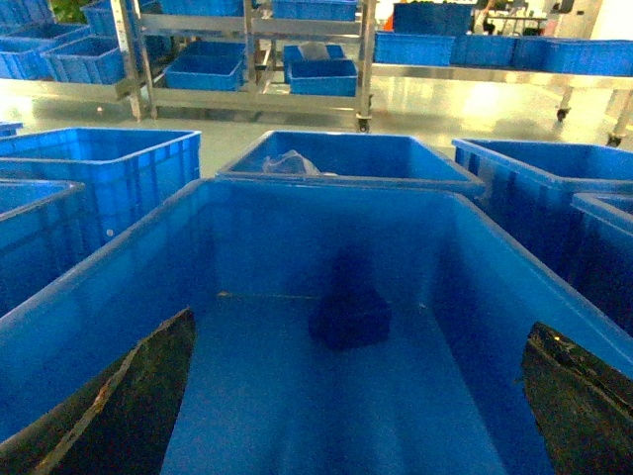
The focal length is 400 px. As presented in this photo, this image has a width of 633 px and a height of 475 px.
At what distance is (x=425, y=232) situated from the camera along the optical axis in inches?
19.49

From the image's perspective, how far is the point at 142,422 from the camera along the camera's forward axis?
79 millimetres

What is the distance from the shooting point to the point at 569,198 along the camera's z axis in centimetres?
50.5

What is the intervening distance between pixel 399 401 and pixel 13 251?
383 millimetres

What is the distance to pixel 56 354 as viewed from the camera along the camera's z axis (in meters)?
0.221

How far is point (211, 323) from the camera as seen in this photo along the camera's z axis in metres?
0.475

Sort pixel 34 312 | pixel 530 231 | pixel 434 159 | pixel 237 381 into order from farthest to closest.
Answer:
pixel 434 159 > pixel 530 231 > pixel 237 381 > pixel 34 312

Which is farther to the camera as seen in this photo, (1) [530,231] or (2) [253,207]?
(1) [530,231]

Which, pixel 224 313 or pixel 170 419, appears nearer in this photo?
pixel 170 419

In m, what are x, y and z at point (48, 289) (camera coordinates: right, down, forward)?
(-0.157, 0.025, 0.224)

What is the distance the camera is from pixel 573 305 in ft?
0.795

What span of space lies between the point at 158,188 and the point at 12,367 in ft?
1.921

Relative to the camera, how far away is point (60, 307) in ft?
0.732

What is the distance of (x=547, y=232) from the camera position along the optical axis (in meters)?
0.548

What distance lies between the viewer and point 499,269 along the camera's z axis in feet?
1.110

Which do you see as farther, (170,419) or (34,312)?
(34,312)

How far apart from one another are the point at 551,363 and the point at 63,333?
9.65 inches

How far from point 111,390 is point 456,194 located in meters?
0.462

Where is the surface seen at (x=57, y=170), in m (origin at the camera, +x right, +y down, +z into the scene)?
(-0.377, -0.107, 0.554)

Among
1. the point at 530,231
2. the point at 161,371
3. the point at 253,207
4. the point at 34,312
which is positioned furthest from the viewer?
the point at 530,231

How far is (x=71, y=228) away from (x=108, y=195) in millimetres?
154

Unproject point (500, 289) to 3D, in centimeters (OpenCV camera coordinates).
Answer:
(14.8, 3.6, 33.4)

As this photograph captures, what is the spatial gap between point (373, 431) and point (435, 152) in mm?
539
